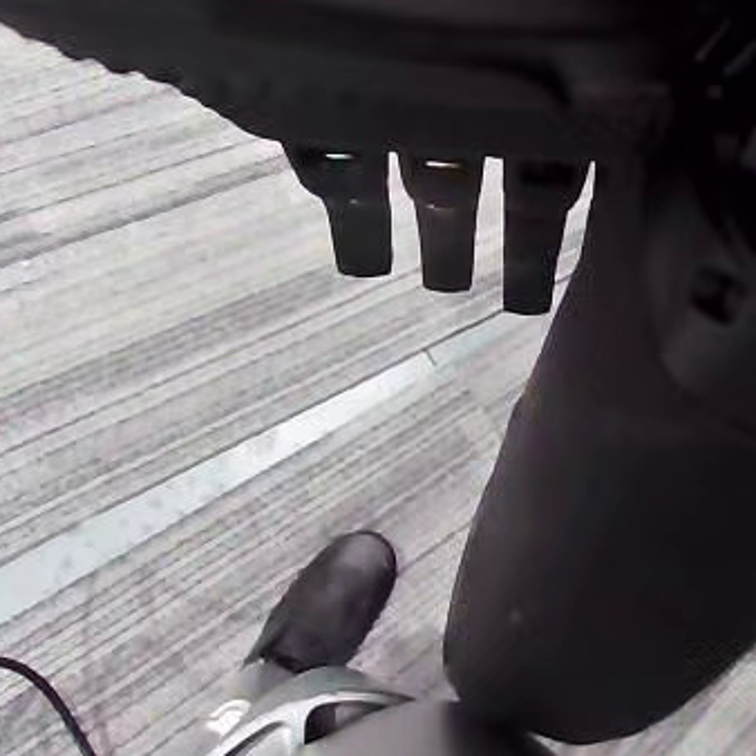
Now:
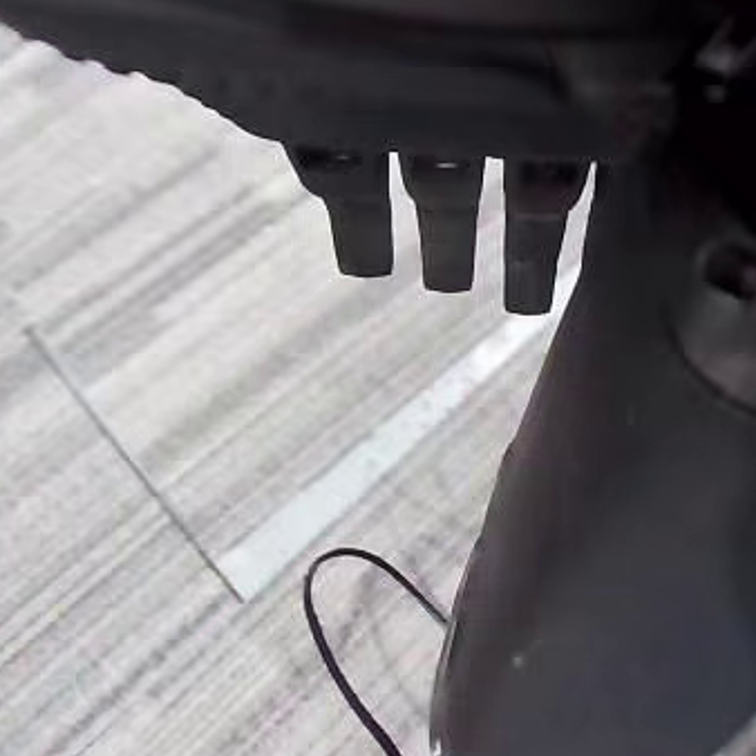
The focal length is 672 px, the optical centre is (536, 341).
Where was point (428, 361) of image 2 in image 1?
moved
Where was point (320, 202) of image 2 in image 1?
moved
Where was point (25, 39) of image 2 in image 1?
on the gripper
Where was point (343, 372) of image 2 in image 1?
moved
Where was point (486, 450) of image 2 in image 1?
moved
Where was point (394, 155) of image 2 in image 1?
on the gripper
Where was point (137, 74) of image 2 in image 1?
on the gripper
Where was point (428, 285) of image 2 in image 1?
moved
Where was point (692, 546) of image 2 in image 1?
out of view
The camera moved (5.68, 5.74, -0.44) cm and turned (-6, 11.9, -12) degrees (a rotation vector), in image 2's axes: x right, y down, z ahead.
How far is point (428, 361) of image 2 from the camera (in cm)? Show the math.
Match in image 1: it moved, so can't triangulate
Depth ≈ 7.5 cm
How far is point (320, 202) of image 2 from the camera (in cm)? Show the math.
Match in image 1: it moved, so can't triangulate
Depth ≈ 6.3 cm
